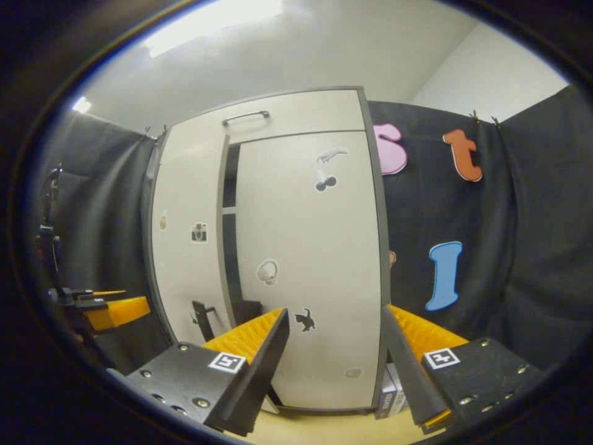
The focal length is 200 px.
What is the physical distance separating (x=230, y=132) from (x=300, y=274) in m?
0.367

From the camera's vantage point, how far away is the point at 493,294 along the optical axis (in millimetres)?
464

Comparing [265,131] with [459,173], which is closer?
[265,131]

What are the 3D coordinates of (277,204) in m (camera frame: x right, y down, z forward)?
(-0.034, -0.035, 0.337)

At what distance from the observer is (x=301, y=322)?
30.7 centimetres

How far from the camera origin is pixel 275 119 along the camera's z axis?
37.0 centimetres

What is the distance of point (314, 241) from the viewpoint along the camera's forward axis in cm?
31.7

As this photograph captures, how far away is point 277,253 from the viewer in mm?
327

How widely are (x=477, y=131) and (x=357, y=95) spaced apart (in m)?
0.720

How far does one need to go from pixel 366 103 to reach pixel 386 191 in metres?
0.344

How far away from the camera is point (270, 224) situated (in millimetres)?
335

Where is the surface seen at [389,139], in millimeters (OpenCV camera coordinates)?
(317, -341, 596)

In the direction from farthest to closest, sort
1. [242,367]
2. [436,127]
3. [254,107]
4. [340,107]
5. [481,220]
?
[436,127], [481,220], [254,107], [340,107], [242,367]

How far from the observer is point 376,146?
1.054ft

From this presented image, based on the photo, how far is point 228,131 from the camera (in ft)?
1.276

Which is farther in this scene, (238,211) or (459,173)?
(459,173)

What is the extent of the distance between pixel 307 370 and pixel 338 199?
382mm

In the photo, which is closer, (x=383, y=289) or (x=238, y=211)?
(x=383, y=289)

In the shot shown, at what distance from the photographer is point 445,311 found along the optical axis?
53.2 cm

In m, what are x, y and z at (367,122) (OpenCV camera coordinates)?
(0.131, -0.229, 0.333)

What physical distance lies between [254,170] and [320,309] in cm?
30.3

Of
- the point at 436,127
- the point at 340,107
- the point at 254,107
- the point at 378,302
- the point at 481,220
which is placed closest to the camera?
the point at 378,302

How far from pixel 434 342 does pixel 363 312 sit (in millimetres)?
243
